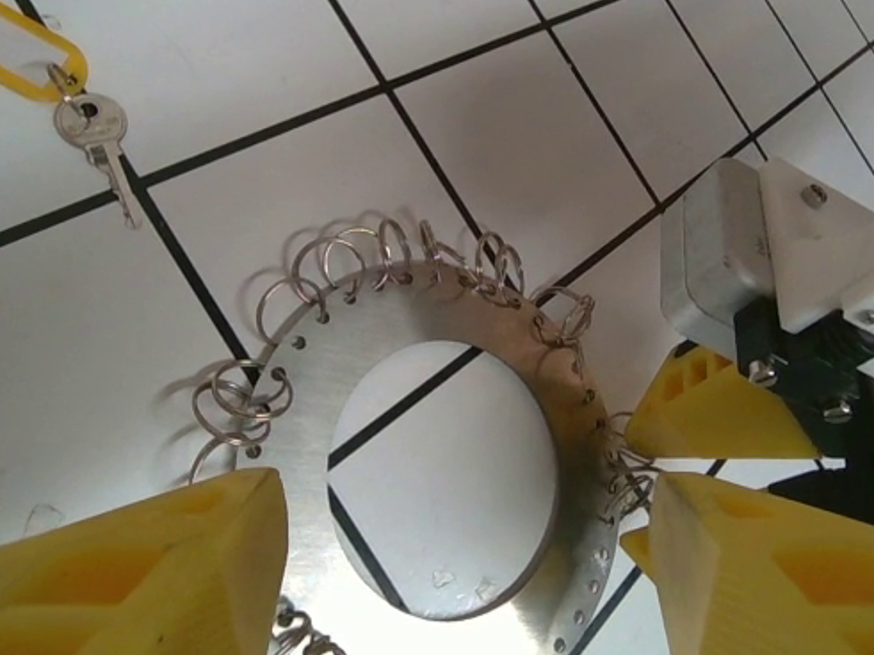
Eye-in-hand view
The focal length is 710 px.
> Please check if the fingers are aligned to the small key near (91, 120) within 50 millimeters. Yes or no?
No
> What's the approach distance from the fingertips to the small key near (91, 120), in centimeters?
About 13.1 centimeters.
